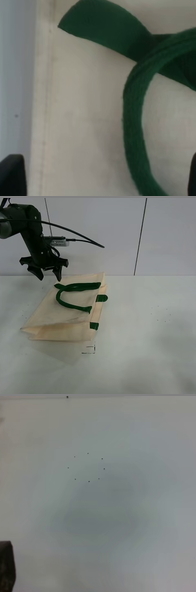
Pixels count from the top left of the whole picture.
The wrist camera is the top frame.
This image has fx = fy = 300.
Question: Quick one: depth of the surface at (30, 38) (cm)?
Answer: 23.4 centimeters.

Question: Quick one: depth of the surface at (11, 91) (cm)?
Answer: 24.3 centimeters.

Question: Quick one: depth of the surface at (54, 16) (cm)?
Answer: 22.0 centimeters.

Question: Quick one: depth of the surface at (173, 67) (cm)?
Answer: 20.0 centimeters.

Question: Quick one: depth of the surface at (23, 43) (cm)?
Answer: 23.5 centimeters.

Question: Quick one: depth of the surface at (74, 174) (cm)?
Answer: 24.0 centimeters.

